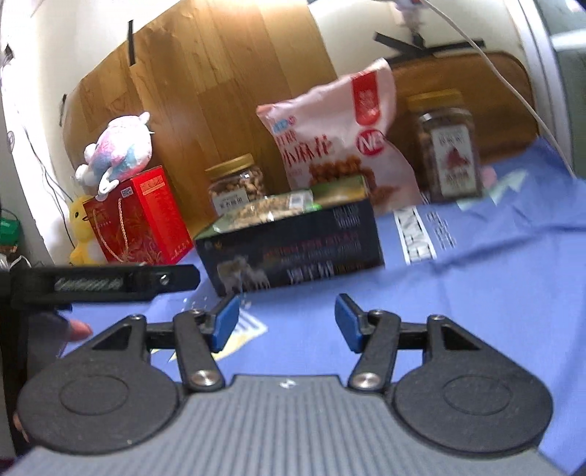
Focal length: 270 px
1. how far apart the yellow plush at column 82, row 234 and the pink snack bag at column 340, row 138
22.5in
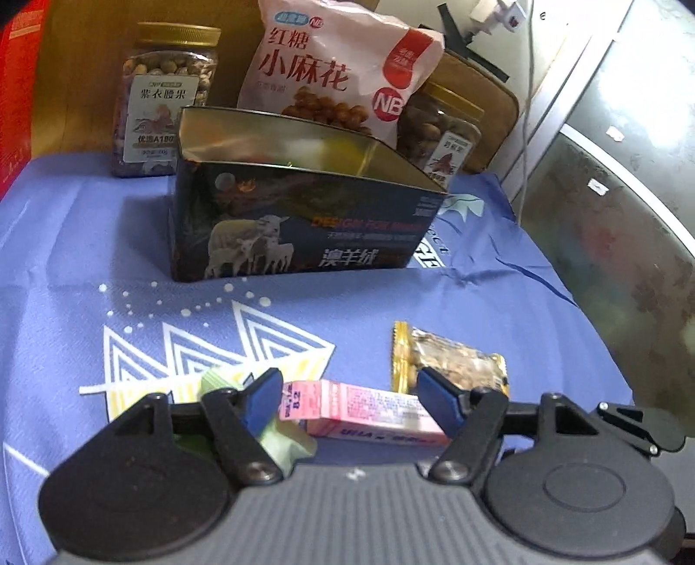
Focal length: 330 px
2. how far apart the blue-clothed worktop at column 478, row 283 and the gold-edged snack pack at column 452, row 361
5.2in
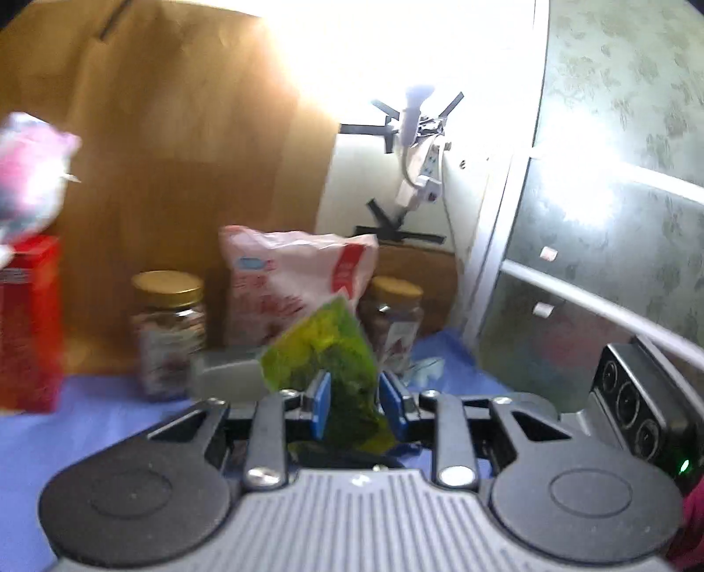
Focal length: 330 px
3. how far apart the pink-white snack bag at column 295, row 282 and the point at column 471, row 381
14.6in
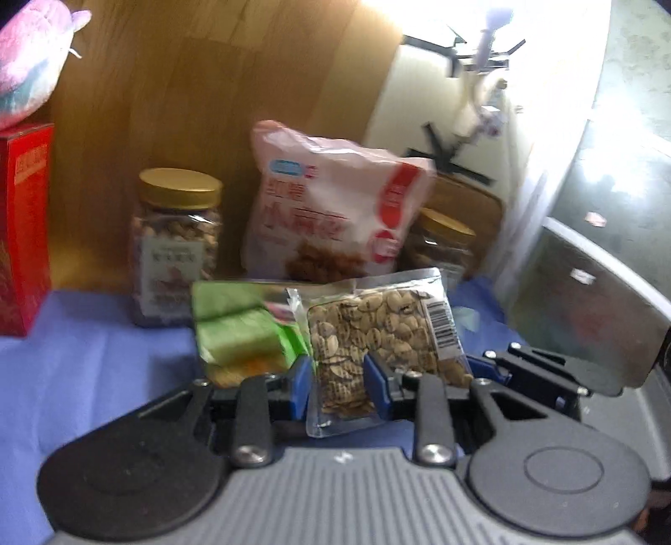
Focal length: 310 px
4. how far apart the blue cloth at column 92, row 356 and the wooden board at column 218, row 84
11.9in
